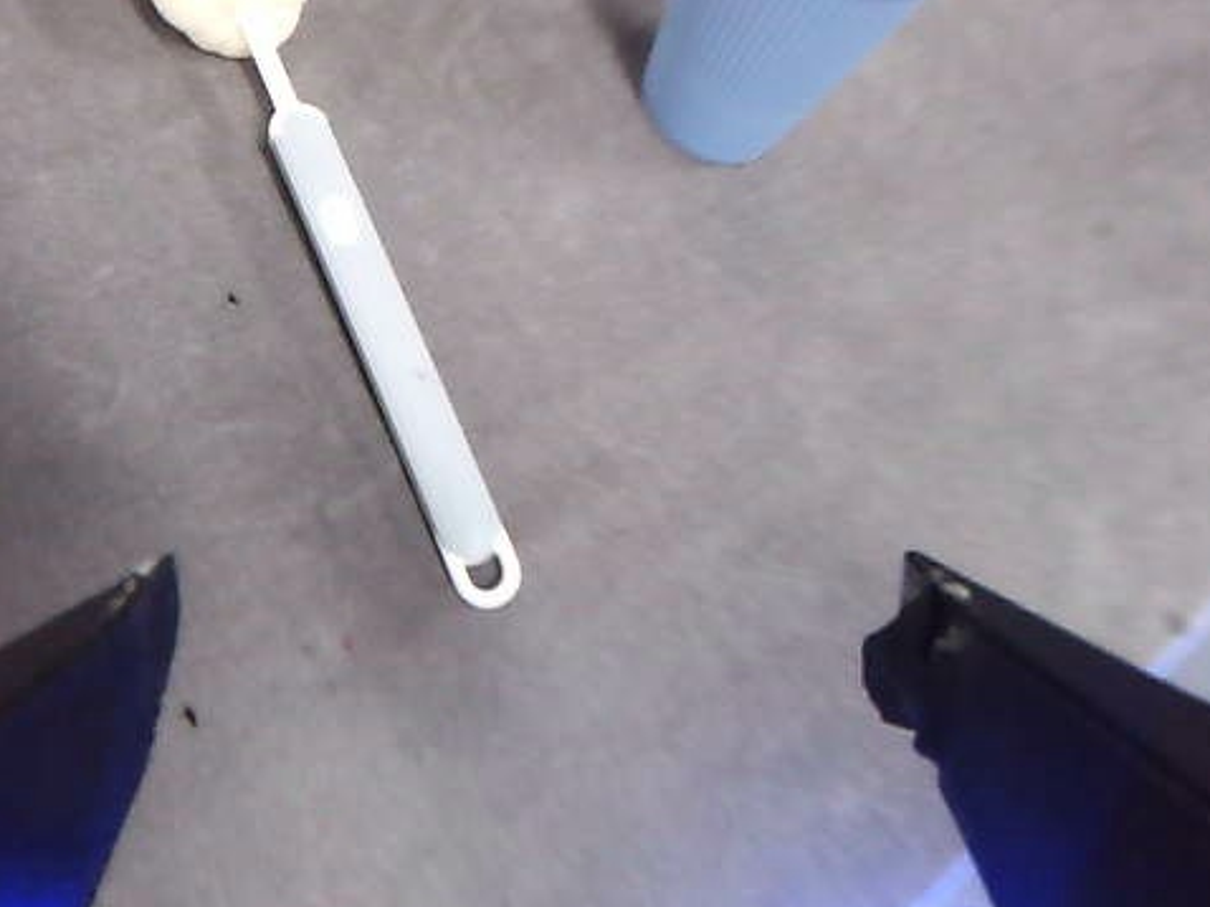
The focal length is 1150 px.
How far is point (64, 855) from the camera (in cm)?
8.6
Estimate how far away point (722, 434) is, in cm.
37.6
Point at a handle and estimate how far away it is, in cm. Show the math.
Location: (380, 323)
Opposite edges: (286, 104), (500, 607)
Span in pixels = √((500 - 286)² + (607 - 104)²) = 547 px
Real span ≈ 17.1 cm
Depth = focal length · real span / span in pixels = 1150 · 17.1 / 547 = 36.0 cm
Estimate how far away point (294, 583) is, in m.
0.316
